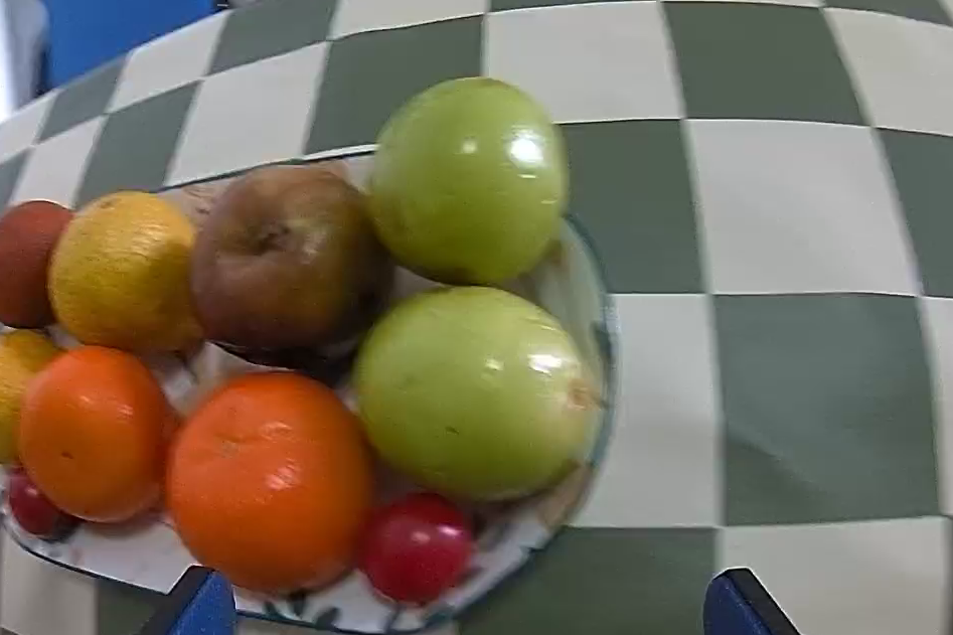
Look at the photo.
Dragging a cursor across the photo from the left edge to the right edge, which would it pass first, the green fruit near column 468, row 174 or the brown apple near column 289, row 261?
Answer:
the brown apple
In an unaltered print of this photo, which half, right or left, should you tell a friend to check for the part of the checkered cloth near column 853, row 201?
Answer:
right
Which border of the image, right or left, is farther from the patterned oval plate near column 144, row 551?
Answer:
right
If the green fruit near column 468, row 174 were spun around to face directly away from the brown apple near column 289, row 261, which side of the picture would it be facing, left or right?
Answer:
right
